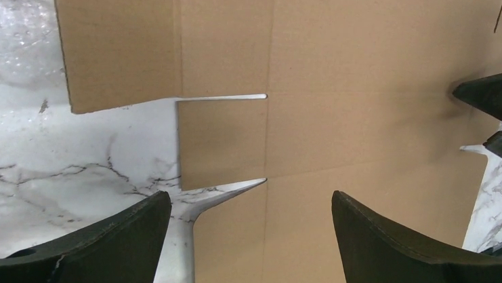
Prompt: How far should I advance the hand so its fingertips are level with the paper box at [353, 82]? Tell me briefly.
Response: Still 0.107 m.

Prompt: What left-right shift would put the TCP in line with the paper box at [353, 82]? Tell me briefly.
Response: Roughly 0.076 m to the right for the paper box at [353, 82].

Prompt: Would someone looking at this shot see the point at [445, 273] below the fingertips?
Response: Yes.

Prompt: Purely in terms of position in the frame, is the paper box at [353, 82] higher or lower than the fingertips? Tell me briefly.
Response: In the frame, the paper box at [353, 82] appears higher than the fingertips.

